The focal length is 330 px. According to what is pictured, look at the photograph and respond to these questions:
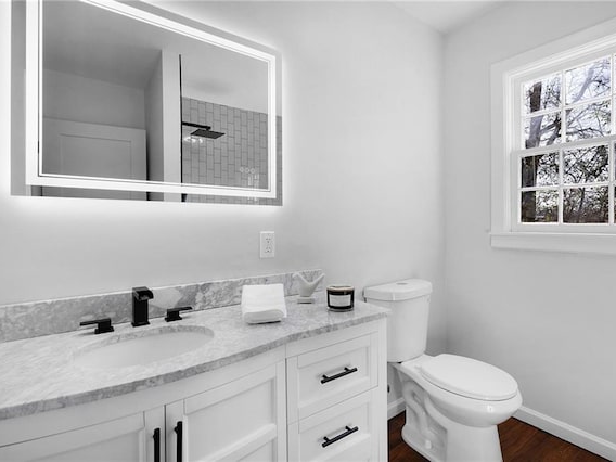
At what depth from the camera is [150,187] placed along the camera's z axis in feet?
4.22

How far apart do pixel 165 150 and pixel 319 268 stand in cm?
91

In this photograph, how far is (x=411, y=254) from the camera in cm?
218

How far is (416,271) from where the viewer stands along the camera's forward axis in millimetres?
2210

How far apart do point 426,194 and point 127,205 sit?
181cm

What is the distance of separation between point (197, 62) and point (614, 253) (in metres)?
2.14

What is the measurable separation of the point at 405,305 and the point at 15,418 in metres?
1.60

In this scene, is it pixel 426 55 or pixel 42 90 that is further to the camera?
pixel 426 55

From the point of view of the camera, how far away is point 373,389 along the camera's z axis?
1.28m

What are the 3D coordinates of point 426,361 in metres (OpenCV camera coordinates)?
(0.62, 0.68, 1.73)

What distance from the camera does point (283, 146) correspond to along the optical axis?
1.62 m

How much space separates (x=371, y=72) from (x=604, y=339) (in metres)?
1.91

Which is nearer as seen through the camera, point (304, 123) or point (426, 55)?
point (304, 123)

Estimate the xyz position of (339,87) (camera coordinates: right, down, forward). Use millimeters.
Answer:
(177, -787, 1824)

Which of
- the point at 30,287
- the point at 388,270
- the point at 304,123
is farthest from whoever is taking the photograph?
the point at 388,270

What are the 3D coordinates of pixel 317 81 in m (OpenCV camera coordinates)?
(0.05, -0.78, 1.74)

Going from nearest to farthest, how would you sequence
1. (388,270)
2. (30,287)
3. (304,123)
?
1. (30,287)
2. (304,123)
3. (388,270)

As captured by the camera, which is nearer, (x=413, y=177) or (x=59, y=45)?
(x=59, y=45)

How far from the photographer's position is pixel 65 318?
3.65 ft

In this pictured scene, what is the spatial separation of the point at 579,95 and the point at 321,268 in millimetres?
1748

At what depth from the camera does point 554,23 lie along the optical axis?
183 cm

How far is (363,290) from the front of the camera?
6.27 ft

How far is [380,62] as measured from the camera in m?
2.01
